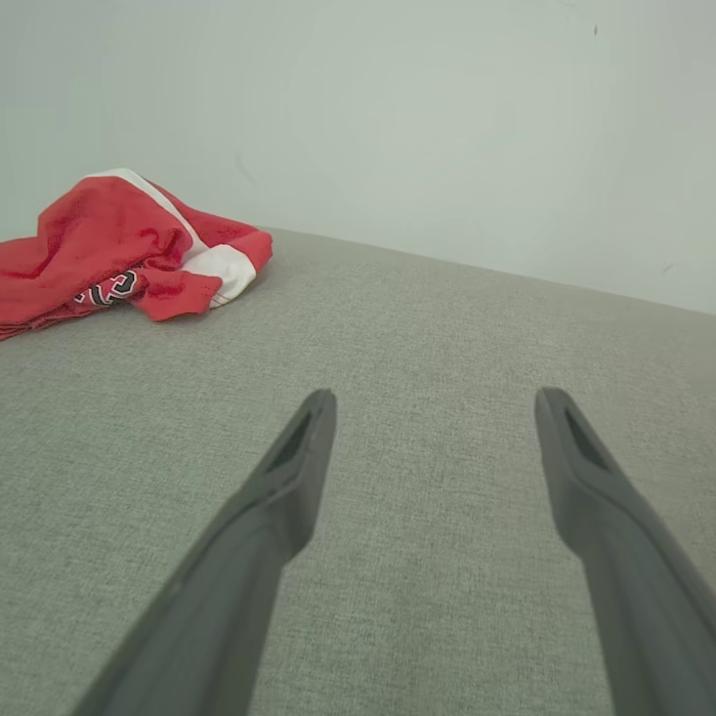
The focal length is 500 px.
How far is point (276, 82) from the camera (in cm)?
60.2
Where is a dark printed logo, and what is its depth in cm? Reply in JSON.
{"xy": [113, 290], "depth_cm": 31.7}
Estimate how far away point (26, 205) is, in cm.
69.8
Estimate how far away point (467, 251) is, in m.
0.69
